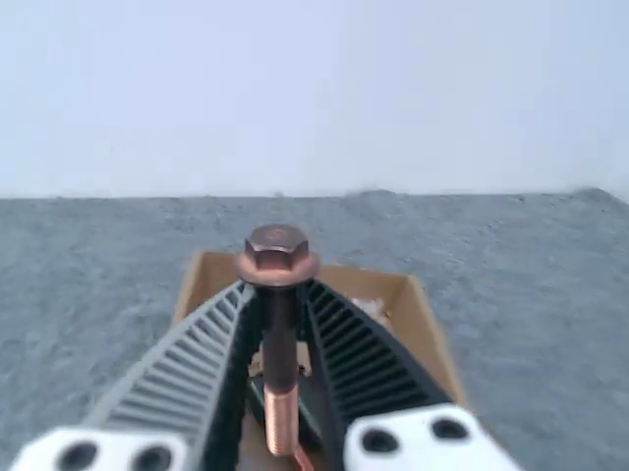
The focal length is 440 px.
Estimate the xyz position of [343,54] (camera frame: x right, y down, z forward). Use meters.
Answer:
(0.027, -0.161, 0.394)

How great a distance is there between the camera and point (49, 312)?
0.916ft

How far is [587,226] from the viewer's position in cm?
58.7

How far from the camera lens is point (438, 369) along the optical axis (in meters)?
0.258

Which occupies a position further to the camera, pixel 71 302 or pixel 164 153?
pixel 164 153

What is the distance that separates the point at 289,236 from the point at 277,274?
0.011 m

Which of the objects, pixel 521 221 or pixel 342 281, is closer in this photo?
pixel 342 281

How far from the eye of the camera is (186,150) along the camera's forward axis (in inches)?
15.43

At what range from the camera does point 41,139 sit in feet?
1.132

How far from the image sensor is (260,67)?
1.228ft

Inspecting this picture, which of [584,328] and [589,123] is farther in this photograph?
[589,123]

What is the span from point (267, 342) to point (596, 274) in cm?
48.0

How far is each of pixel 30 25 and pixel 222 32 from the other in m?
0.131

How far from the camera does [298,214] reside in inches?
17.80

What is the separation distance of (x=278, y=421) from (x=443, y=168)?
434 mm

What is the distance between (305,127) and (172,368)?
356 millimetres

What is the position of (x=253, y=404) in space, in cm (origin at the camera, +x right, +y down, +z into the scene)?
(-3.3, 9.3, 24.5)

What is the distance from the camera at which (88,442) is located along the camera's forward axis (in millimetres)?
71

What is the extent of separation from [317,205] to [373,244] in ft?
0.265

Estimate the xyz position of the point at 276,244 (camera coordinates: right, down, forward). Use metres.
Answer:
(-0.009, 0.002, 0.113)

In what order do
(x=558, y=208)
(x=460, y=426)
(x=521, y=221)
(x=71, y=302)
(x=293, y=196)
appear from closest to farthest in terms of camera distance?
(x=460, y=426)
(x=71, y=302)
(x=293, y=196)
(x=521, y=221)
(x=558, y=208)

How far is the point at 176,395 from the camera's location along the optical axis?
0.277 feet

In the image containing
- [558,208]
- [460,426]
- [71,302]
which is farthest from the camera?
[558,208]
